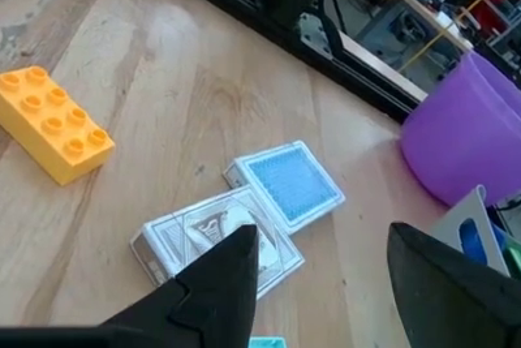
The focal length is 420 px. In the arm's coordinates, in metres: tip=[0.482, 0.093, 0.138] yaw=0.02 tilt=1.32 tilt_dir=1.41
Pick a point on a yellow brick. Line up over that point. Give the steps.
Yellow brick: pixel (25, 101)
Spot straight below the gripper: below the image
Gap right in the image ~ -0.104 m
Gap up in the image ~ 0.112 m
Image right, in the arm's axes = (cos(yaw), sin(yaw)) = (cos(0.02), sin(0.02)) = (1.000, 0.020)
Image up, in the arm's axes = (-sin(yaw), cos(yaw)) = (-0.020, 1.000)
Move = gap right * image right + gap up * image up = -0.104 * (1.000, 0.020) + 0.112 * (-0.020, 1.000) = (-0.106, 0.110) m
New position = tip + move = (0.482, 0.093) + (-0.106, 0.110) = (0.376, 0.203) m
Length of the move = sqrt((-0.106)**2 + 0.110**2) = 0.153 m
Lined up before moving (within 0.02 m)? 0.153 >= 0.02, so no
